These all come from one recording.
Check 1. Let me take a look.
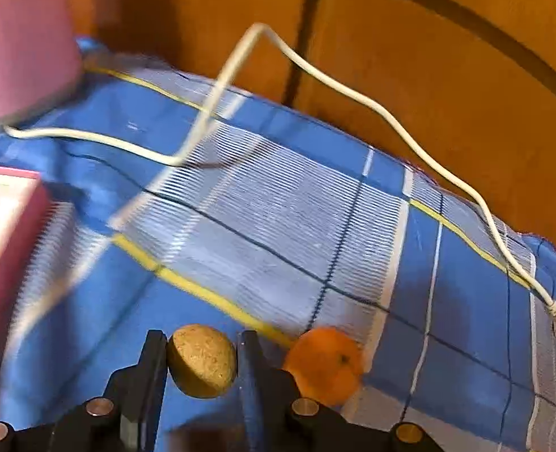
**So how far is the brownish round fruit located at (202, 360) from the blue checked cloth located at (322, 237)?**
148 mm

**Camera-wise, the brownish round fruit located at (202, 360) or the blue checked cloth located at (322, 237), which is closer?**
The brownish round fruit

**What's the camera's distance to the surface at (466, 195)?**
310 mm

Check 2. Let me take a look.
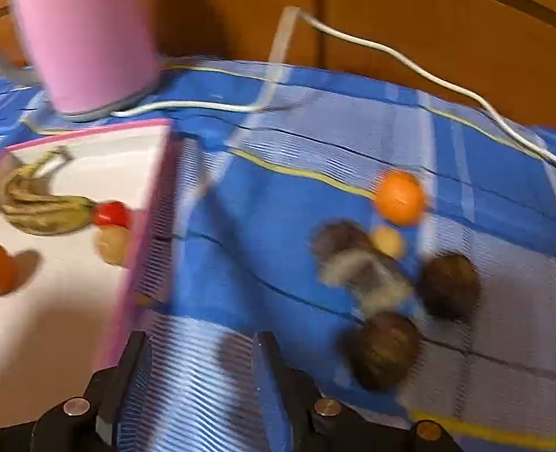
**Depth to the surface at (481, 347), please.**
185 mm

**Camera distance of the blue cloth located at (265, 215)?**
244 mm

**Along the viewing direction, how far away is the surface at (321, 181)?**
272 mm

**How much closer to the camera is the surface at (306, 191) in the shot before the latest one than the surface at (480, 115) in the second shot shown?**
93 mm

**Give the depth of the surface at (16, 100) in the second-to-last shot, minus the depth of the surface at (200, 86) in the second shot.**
-158 mm

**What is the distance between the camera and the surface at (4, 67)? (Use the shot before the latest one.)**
192 mm

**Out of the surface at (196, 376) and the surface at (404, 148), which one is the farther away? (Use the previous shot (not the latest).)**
The surface at (404, 148)

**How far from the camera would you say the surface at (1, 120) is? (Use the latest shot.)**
385 mm

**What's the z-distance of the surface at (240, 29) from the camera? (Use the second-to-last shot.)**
307 mm

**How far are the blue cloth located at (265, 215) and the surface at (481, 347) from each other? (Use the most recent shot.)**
173 mm

